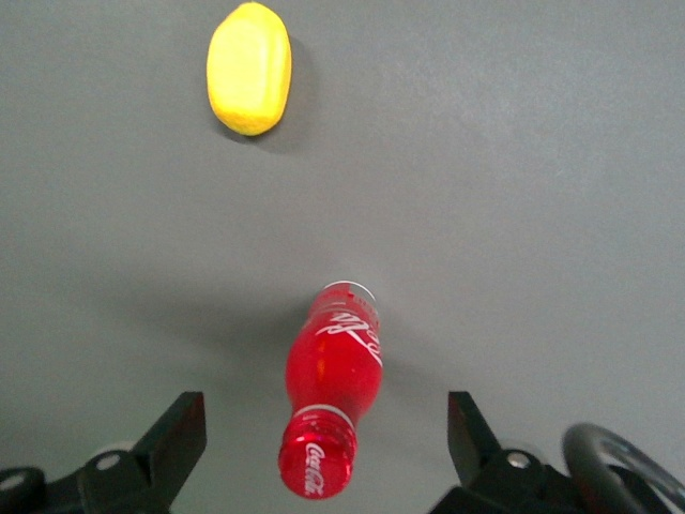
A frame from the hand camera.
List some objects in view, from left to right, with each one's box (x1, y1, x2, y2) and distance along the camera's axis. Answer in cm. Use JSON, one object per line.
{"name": "yellow lemon", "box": [207, 2, 291, 136], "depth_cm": 25.4}
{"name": "red coca-cola bottle", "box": [278, 282, 382, 499], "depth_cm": 17.5}

